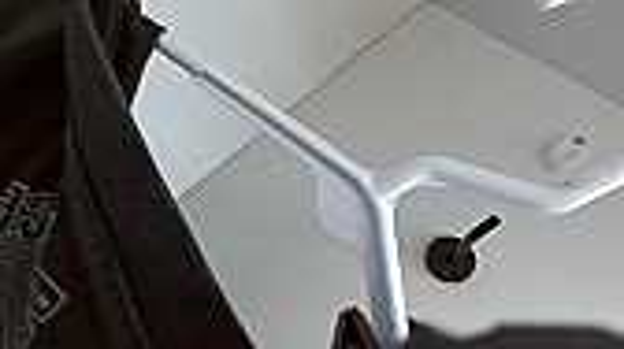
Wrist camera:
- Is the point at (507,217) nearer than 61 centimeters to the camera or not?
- Yes.
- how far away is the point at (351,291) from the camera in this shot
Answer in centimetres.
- ~29.2 centimeters.
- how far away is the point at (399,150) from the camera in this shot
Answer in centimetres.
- ~32.0 centimeters.
